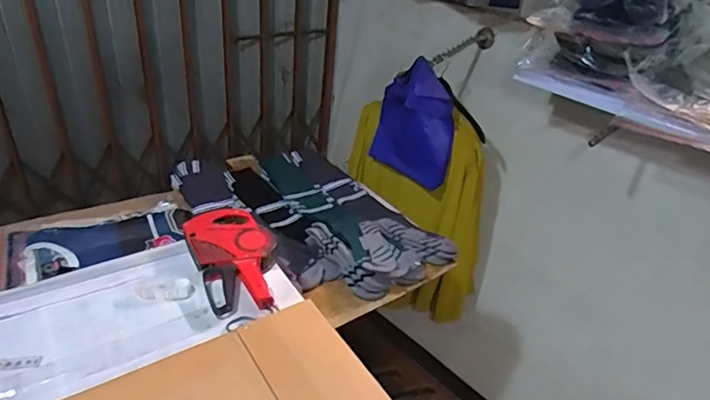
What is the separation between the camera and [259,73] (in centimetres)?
221.2

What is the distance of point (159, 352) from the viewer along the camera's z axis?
28.71 inches

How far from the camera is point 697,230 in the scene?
1.297 meters

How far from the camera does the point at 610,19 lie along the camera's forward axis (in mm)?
1099

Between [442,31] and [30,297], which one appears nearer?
[30,297]

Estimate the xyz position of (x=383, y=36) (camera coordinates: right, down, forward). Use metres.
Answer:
(0.112, -0.634, 2.018)

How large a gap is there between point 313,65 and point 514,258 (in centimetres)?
121.6

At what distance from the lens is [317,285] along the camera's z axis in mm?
1032

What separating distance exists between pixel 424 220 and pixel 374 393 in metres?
0.971

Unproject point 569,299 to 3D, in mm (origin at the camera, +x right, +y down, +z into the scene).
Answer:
(637, 295, 1544)

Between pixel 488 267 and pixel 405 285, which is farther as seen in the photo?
pixel 488 267

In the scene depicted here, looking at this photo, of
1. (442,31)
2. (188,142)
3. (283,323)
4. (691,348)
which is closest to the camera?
(283,323)

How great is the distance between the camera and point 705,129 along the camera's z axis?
0.961 metres

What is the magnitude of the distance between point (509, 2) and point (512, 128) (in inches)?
16.82

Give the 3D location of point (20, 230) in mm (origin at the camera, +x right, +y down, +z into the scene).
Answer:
(-705, 65, 1094)

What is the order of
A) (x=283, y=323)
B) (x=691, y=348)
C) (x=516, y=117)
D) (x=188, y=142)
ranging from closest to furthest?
(x=283, y=323) < (x=691, y=348) < (x=516, y=117) < (x=188, y=142)

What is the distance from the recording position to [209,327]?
2.546 ft

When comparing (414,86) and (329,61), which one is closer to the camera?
(414,86)

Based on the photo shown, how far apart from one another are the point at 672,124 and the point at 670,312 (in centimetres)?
61.4

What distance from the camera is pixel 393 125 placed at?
153.8 centimetres

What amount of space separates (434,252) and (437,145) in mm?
443

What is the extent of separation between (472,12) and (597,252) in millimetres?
872

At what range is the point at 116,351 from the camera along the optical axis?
28.60 inches
